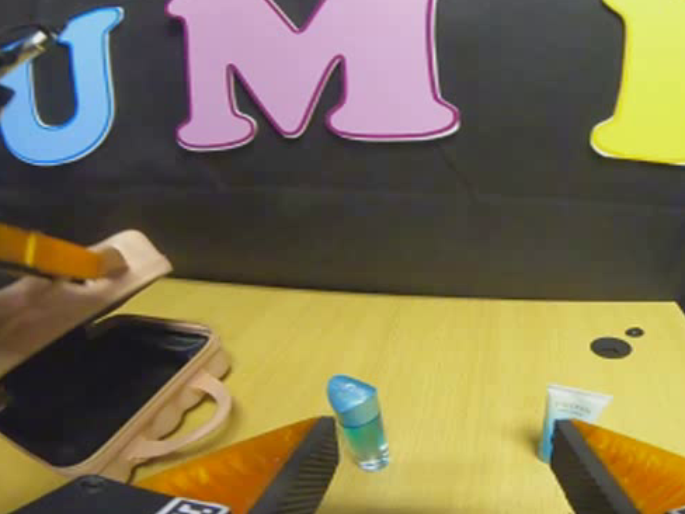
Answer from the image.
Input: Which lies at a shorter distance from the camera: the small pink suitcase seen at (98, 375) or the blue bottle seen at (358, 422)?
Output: The blue bottle.
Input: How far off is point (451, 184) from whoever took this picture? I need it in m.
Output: About 0.49 m.
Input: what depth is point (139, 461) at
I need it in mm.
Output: About 326 mm.
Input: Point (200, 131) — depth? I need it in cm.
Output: About 52 cm.
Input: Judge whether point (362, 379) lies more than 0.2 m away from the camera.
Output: Yep.
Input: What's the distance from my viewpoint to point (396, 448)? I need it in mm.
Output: About 360 mm.
